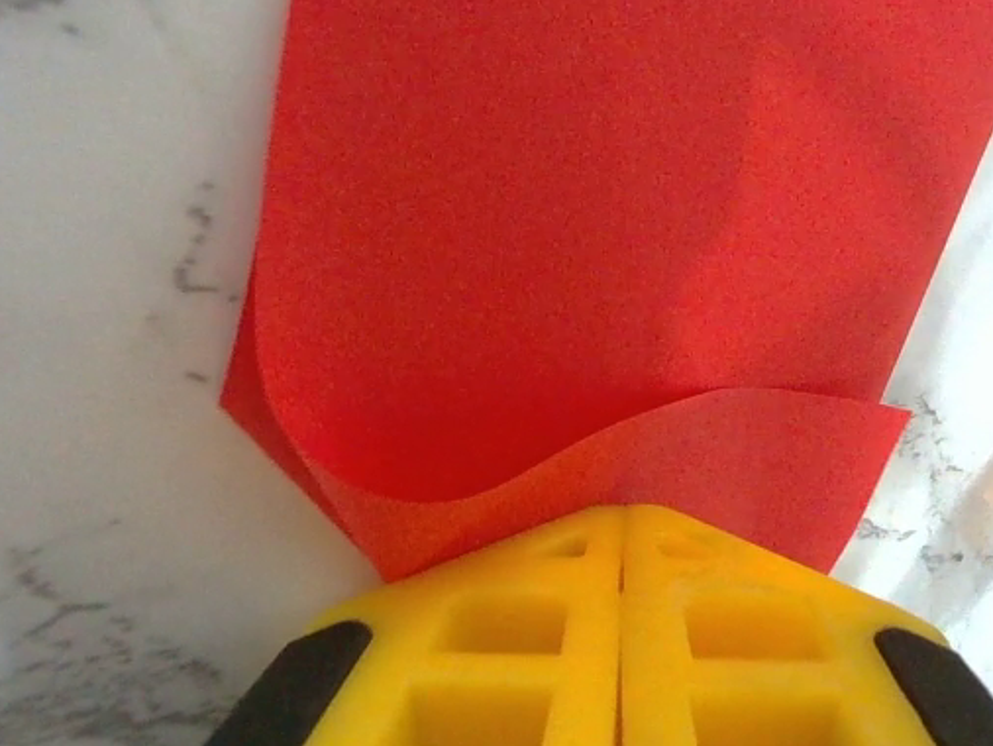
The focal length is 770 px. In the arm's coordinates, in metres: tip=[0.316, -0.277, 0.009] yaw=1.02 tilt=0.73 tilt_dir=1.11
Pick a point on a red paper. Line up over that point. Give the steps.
Red paper: at (636, 108)
Spot straight below the gripper: (621, 546)
Error right in the picture ≈ 0.000 m
Error up in the picture ≈ 0.053 m
Picture right, in the arm's axes = (cos(yaw), sin(yaw)) = (cos(1.02), sin(1.02)) = (0.523, 0.852)
Picture up, in the arm's axes = (-sin(yaw), cos(yaw)) = (-0.852, 0.523)
Move = error right * picture right + error up * picture up = 0.000 * (0.523, 0.852) + 0.053 * (-0.852, 0.523) = (-0.045, 0.028) m
New position = tip + move = (0.316, -0.277) + (-0.045, 0.028) = (0.271, -0.249) m
Distance to move = sqrt((-0.045)^2 + 0.028^2) = 0.053 m
Already lined up (within 0.02 m)? 0.053 >= 0.02, so no
